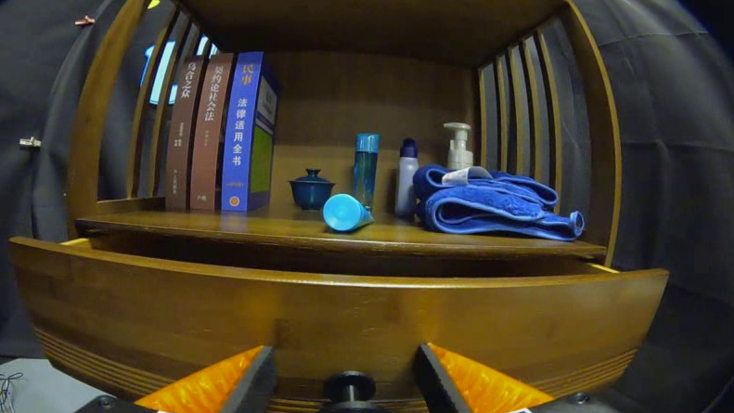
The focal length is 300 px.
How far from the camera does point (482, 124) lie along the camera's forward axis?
0.52 meters

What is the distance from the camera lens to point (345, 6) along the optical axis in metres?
0.36

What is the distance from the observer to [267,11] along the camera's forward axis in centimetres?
36.4

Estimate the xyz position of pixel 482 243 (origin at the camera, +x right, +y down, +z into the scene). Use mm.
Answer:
(97, 34, 239)

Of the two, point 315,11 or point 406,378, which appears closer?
point 406,378

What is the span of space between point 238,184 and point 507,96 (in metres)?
0.46

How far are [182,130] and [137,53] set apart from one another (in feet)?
3.06

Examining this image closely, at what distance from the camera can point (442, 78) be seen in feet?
1.78

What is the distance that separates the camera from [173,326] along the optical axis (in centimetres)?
13.3

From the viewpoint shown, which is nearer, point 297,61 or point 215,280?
point 215,280

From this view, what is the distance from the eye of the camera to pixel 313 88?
527 mm

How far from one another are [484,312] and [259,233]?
169 mm

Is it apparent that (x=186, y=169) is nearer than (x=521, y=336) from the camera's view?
No

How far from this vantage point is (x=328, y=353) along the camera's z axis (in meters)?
0.14

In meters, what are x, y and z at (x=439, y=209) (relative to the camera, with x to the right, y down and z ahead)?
(0.072, 0.002, 0.295)

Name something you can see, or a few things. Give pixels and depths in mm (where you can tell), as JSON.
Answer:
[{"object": "pump dispenser", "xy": [458, 146], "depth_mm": 489}, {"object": "countertop", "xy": [263, 229]}, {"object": "light blue tube", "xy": [347, 212], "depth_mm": 249}, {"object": "tall blue bottle", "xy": [366, 164], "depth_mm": 480}, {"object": "wooden drawer", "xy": [338, 318], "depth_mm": 140}, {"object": "white bottle", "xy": [405, 176]}]

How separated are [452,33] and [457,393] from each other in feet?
1.77

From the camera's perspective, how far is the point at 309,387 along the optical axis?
14.1cm
